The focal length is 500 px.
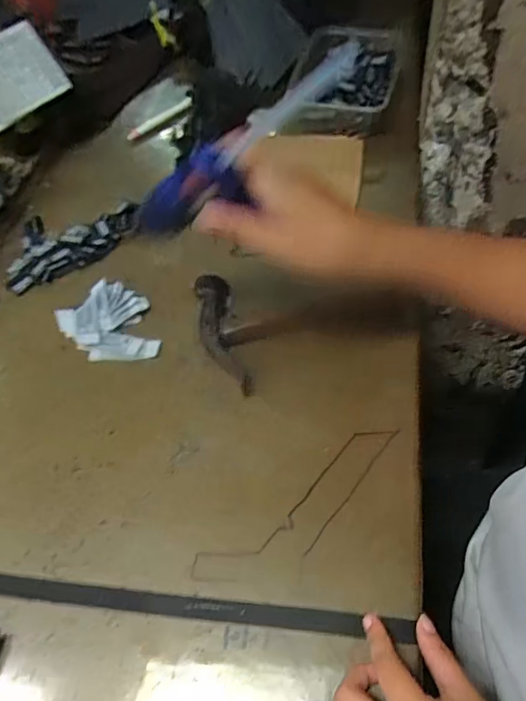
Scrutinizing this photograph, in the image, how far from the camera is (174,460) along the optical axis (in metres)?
0.418

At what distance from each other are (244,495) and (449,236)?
0.815 ft

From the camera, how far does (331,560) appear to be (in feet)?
1.111

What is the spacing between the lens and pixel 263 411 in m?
0.438

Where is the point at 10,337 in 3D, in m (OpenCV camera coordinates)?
(-0.231, 0.001, 0.530)

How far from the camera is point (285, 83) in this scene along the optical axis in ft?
2.552

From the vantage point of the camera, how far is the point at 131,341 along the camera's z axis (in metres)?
0.508

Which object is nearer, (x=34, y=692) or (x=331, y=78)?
(x=34, y=692)

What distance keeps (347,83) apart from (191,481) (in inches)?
22.17

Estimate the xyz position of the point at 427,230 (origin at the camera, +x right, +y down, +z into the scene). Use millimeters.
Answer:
(122, -80, 381)

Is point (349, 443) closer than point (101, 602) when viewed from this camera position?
No

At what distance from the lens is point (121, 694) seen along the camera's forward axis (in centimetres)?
30.5

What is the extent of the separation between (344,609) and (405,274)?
0.821 feet

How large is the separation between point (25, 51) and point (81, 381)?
35.3cm

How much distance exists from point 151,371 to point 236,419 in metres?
0.098

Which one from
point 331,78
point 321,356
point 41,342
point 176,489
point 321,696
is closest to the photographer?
point 321,696

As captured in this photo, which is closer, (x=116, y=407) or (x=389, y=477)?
(x=389, y=477)

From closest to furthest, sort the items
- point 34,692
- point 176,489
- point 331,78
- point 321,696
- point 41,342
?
1. point 321,696
2. point 34,692
3. point 176,489
4. point 41,342
5. point 331,78

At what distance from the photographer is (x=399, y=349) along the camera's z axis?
0.444 meters

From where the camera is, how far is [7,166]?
0.674 meters

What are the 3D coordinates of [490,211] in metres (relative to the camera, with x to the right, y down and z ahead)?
(0.256, -0.144, 0.579)

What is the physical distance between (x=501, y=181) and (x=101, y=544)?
0.520 m

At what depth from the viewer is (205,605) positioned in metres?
0.334
